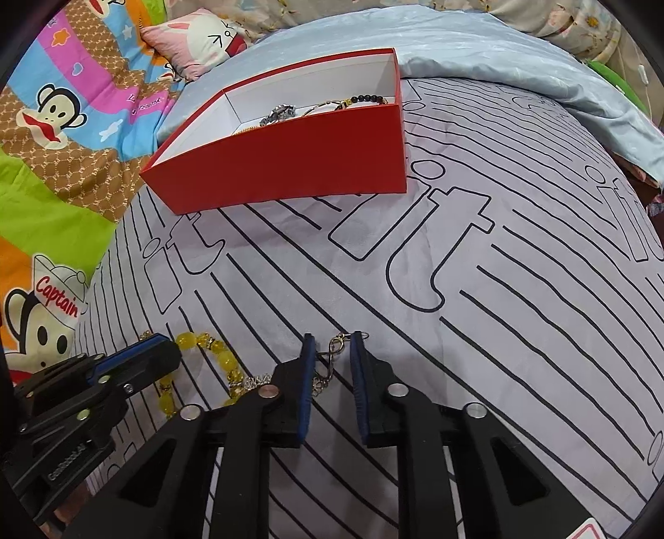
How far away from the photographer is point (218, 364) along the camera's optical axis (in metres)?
0.14

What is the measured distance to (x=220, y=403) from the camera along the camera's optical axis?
0.13 metres

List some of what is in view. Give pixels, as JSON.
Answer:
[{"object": "silver chain", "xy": [328, 365]}]

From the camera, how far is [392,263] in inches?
5.59

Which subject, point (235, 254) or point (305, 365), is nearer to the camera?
point (305, 365)

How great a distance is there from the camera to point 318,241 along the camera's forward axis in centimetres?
16.2

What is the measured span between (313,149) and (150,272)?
184 mm

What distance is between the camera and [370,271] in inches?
5.65

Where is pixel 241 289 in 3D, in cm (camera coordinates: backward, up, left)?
(-16.1, -0.7, 6.0)

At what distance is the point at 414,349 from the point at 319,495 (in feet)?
0.29

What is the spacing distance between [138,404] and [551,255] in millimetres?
306

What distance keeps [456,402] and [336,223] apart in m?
0.13

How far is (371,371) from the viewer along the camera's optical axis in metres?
0.09

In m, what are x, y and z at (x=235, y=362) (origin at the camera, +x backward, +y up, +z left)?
(-0.138, -0.049, 0.058)

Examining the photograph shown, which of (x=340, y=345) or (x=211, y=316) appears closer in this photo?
(x=340, y=345)

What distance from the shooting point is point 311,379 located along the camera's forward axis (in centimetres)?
8.8

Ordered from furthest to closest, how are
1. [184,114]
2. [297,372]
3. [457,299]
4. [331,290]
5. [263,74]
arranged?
[184,114] > [263,74] > [331,290] > [457,299] > [297,372]

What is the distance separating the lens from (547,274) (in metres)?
0.11
